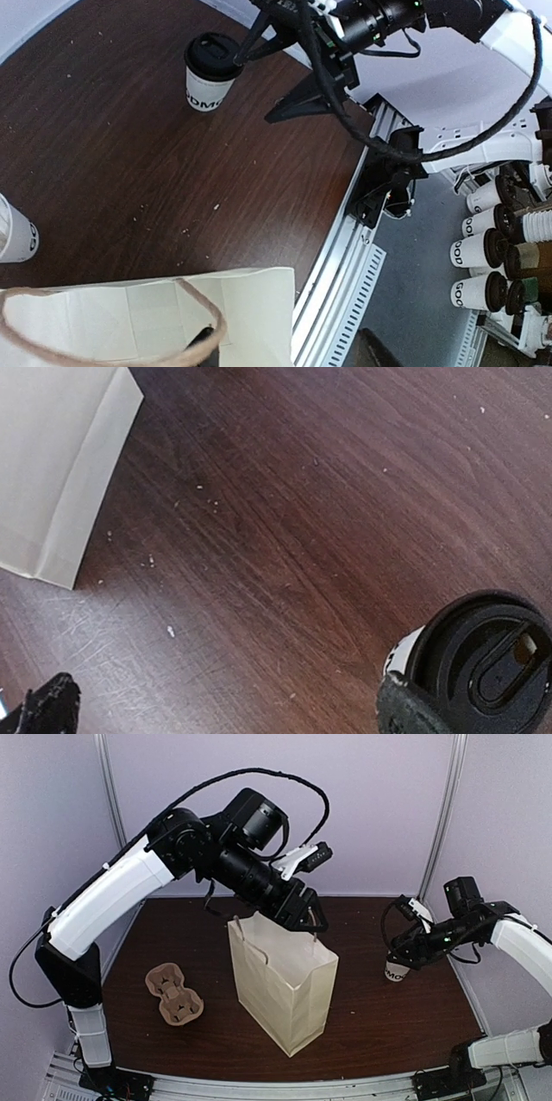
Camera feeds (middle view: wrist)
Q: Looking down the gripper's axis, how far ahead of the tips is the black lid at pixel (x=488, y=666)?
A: 2.7 cm
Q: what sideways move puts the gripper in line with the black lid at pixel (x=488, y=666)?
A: 11.8 cm to the right
